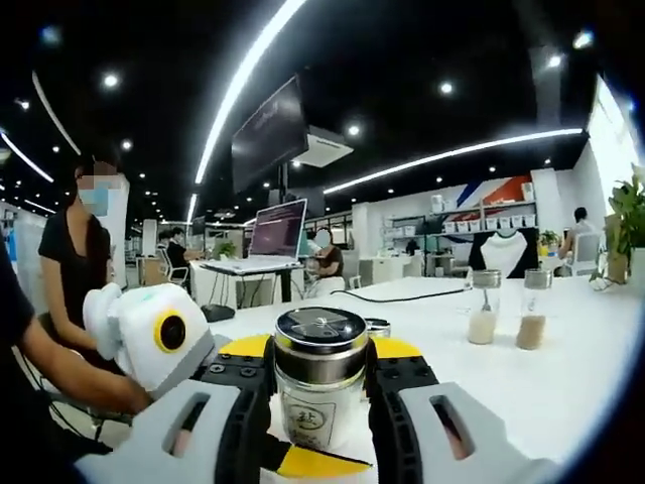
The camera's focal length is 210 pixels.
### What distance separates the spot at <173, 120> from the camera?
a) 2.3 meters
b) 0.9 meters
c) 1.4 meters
a

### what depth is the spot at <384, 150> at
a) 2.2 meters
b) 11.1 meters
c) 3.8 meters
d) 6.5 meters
c

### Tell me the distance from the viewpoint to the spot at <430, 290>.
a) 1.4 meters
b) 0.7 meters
b

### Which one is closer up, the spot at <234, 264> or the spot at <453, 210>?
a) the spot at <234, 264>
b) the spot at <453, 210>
a

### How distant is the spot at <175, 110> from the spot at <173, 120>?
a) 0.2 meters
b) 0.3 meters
b

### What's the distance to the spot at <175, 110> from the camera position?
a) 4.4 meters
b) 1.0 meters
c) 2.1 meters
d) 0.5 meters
c

